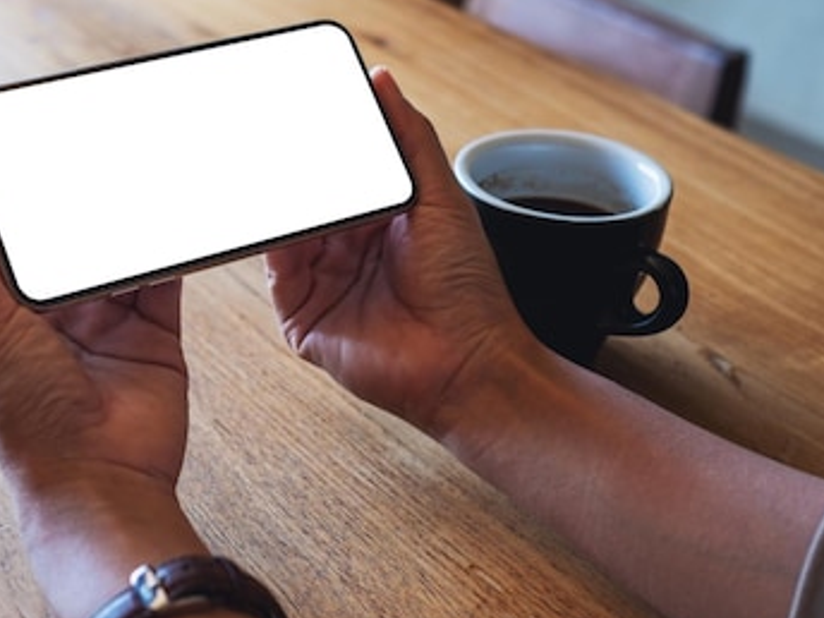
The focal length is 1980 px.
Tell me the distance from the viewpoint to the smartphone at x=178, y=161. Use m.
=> about 0.69 m
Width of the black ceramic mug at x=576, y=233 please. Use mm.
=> about 91 mm
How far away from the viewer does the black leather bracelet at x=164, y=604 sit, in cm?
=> about 60 cm
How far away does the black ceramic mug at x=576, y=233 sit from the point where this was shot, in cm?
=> about 70 cm
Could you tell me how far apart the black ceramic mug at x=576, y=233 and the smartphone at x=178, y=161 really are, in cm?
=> about 14 cm
